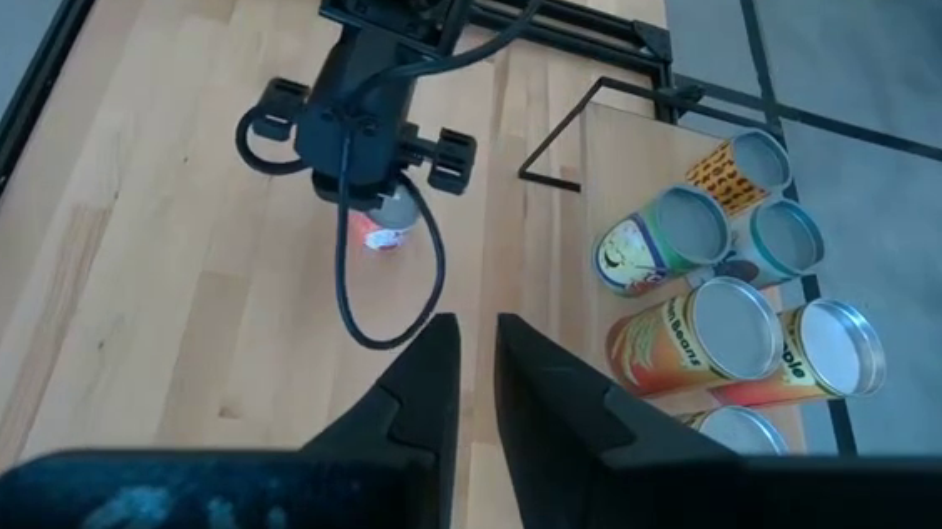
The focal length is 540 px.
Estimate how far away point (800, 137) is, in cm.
224.6
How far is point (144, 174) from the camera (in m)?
0.54
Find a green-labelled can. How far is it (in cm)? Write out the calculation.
Pixel: (670, 241)
Edge pixels: (606, 283), (720, 207)
Size in pixels = sqrt((720 - 606)^2 + (283 - 207)^2) = 137 px
True size: about 10.2 cm
Depth = focal length * true size / size in pixels = 540 * 10.2 / 137 = 40.2 cm
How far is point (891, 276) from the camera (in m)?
2.07
